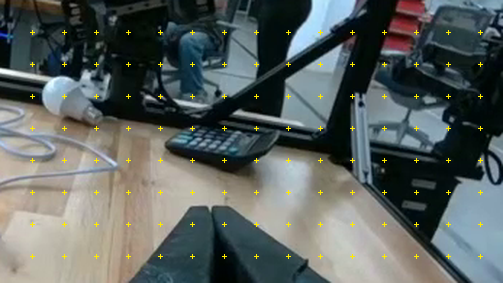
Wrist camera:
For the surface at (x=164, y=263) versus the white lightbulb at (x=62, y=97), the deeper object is the white lightbulb at (x=62, y=97).
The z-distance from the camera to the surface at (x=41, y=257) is 36 centimetres.
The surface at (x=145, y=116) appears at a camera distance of 75 centimetres.
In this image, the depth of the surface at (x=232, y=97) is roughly 78 centimetres.
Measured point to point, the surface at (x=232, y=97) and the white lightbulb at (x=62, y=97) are 27 centimetres apart.
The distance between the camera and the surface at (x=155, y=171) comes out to 58 centimetres.
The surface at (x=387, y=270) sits 51 centimetres from the camera.
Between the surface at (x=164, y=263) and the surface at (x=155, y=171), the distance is 52 centimetres.
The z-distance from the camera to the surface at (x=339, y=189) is 70 centimetres.
